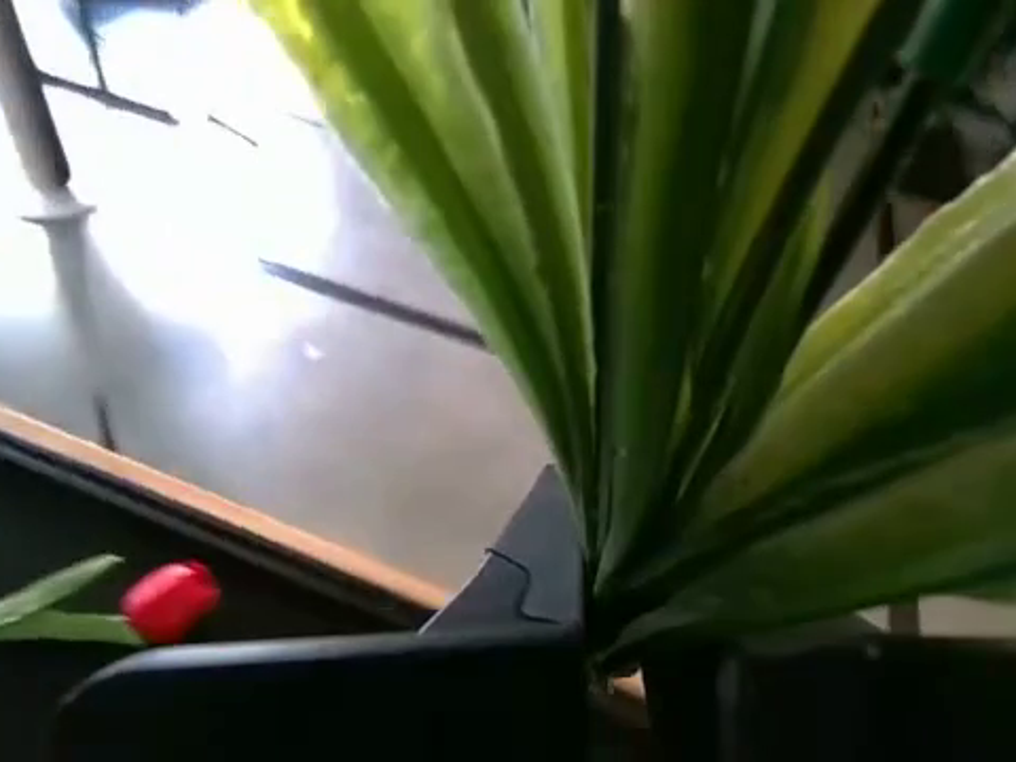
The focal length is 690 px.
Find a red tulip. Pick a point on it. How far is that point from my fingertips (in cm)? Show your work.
Where the fingertips would meet: pixel (623, 500), depth ≈ 10.9 cm
Red tulip: pixel (172, 595), depth ≈ 39.4 cm
Ahead = object depth − fingertip depth = 39.4 − 10.9 = 28.5 cm
Right of the fingertips ≈ -23.2 cm
Down from the fingertips ≈ 10.4 cm
Total distance = √(ahead² + right² + down²) = √(28.5² + (-23.2)² + 10.4²) = 38.2 cm
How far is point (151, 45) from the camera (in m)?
3.15
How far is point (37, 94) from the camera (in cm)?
205.5
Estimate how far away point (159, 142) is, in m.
2.66
